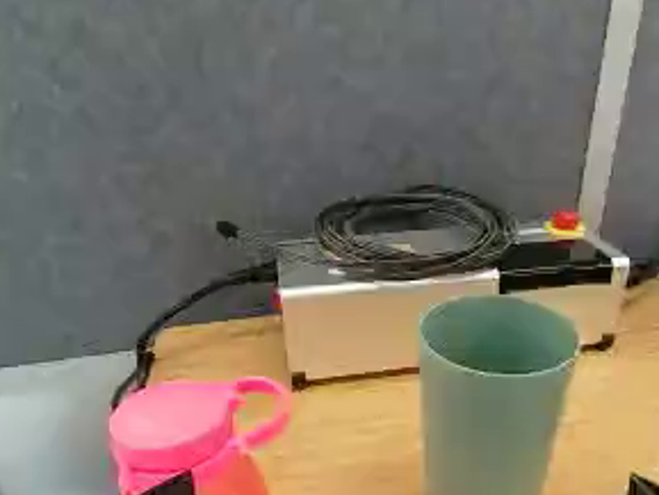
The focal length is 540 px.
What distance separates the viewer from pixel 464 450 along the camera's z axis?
276 mm

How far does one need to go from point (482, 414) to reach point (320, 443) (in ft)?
0.765

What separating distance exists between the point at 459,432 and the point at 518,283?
28.9 centimetres

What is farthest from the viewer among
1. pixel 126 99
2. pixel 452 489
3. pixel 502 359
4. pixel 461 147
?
pixel 461 147

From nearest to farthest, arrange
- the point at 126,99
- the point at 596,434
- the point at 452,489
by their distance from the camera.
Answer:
the point at 452,489 < the point at 596,434 < the point at 126,99

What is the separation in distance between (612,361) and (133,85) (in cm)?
57.7

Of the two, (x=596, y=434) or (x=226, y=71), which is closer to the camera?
(x=596, y=434)

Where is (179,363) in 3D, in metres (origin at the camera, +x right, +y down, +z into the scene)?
(-0.159, 0.127, 0.597)

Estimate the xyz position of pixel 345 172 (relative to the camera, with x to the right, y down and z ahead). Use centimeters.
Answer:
(2.2, -8.5, 68.8)

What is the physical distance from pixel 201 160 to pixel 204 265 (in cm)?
12.3

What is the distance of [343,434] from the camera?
0.467m

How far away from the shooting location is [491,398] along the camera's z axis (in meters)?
0.254

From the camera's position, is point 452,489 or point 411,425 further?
point 411,425

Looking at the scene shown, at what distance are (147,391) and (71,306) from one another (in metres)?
0.495

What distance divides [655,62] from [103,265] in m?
0.717

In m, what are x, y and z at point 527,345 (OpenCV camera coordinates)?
(0.124, 0.060, 0.322)

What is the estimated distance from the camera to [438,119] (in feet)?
2.237

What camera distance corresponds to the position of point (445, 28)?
65.0cm

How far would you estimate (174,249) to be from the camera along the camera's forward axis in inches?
27.17

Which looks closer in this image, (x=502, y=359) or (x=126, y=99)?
(x=502, y=359)

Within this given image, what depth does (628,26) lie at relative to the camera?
2.196 ft

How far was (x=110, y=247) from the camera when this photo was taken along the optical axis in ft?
2.230

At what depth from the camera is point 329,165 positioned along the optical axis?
0.683 metres
